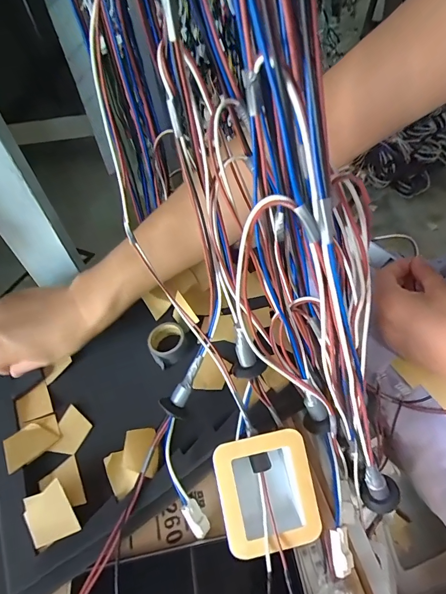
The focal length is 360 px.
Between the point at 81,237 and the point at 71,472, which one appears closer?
the point at 71,472

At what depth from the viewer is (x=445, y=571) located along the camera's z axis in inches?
19.21

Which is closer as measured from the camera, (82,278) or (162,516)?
(162,516)

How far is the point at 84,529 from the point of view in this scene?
0.269 metres

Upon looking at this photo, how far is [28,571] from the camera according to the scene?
0.256 m

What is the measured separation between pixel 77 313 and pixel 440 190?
1603 mm

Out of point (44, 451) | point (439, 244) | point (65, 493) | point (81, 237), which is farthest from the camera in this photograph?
point (81, 237)

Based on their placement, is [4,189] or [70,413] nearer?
[4,189]

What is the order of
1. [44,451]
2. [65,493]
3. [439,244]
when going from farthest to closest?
[439,244] > [44,451] > [65,493]

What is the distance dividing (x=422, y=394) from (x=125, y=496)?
286 millimetres

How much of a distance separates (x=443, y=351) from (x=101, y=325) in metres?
0.293

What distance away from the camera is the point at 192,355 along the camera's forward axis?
355 millimetres

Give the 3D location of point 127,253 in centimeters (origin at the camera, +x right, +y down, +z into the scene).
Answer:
(-8.3, -3.7, 31.0)

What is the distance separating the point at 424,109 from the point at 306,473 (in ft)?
0.900

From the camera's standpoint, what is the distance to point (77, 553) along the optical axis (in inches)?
10.34

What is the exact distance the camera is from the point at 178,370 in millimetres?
353

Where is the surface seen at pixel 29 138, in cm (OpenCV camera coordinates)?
(-88.9, -72.9, 164.6)

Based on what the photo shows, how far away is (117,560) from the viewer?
26.3 centimetres

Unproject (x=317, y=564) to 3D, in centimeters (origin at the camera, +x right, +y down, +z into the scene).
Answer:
(6.8, 19.1, 25.5)

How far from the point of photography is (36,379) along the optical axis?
364mm

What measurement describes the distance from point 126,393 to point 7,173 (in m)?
0.219

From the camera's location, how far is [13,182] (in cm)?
29.8

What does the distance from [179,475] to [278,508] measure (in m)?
0.081
